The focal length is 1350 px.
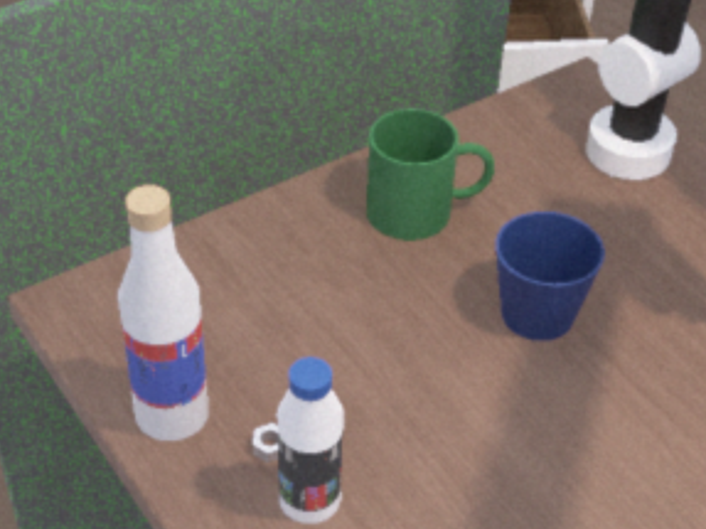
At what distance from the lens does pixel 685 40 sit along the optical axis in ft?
4.107

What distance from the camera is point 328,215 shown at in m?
1.274

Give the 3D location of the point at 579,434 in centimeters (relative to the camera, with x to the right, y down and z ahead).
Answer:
(18.2, 13.8, 109.4)

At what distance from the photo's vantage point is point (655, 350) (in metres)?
1.162

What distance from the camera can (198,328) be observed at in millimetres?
1015

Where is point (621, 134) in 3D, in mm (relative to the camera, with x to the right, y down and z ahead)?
(253, -122, 1307)

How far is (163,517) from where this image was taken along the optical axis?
40.26 inches

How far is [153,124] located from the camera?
1.365 metres

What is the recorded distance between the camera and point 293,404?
94.6cm

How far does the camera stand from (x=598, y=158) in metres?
1.320

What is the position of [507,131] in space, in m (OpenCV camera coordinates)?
(0.153, -0.131, 1.370)

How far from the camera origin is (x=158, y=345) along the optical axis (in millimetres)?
997
